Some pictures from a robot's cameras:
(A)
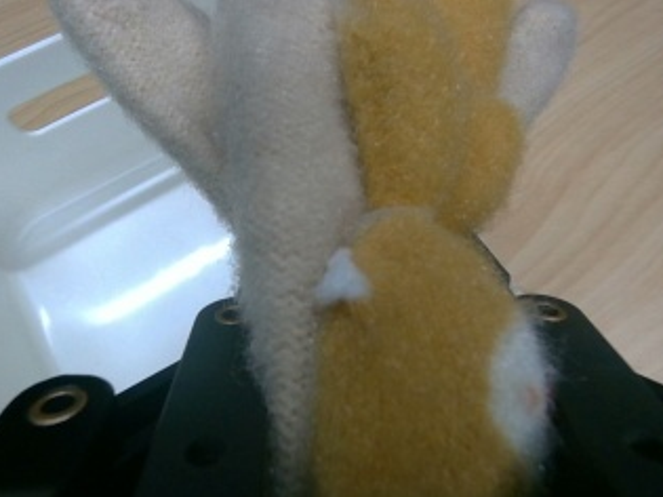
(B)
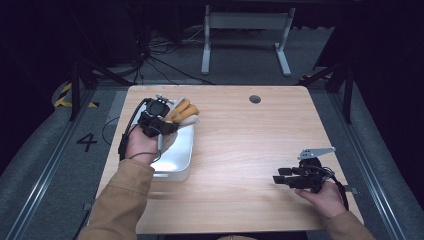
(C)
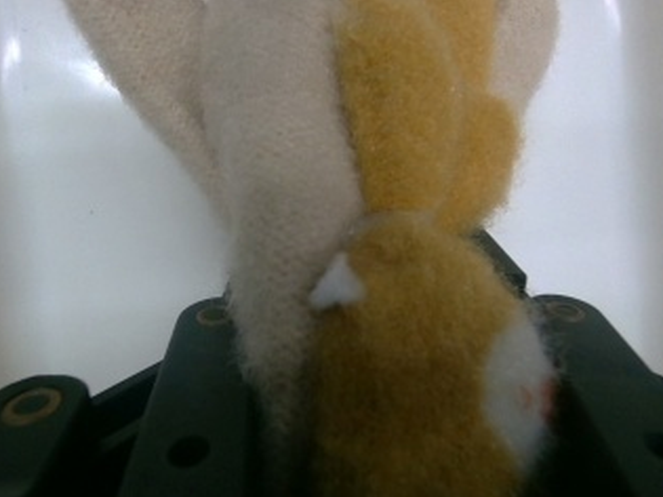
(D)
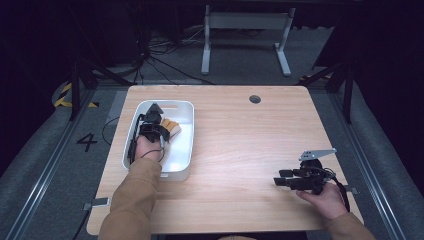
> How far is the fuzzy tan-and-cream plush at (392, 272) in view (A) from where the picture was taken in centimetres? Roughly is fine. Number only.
7
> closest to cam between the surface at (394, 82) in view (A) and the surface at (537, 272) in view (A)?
surface at (394, 82) in view (A)
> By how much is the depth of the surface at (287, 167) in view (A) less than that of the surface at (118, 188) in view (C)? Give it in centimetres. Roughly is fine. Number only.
5
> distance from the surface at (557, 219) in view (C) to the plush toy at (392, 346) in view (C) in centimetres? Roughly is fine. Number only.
11
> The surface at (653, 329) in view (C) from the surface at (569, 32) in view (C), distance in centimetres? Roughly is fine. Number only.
10
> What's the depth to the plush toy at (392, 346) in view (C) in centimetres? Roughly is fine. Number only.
6
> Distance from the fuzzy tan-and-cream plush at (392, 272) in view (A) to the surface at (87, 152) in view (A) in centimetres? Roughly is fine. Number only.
25
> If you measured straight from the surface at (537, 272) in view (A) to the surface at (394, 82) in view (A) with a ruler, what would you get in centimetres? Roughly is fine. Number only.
22
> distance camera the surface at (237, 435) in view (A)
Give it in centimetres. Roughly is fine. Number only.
6
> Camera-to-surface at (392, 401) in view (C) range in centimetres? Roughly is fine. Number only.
6
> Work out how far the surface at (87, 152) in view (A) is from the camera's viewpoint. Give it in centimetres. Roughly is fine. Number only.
26
